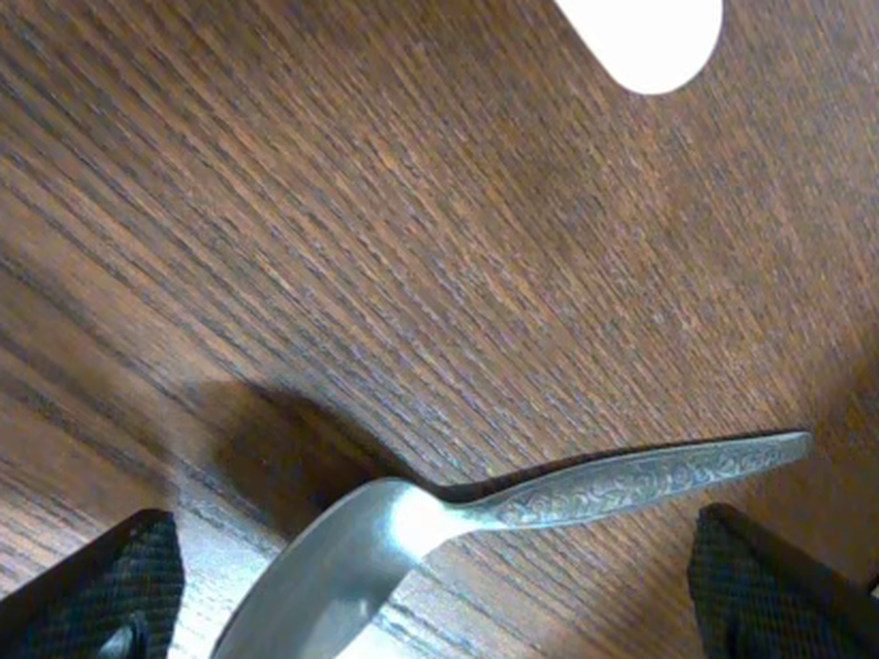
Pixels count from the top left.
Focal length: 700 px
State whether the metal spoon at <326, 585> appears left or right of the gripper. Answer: Left.
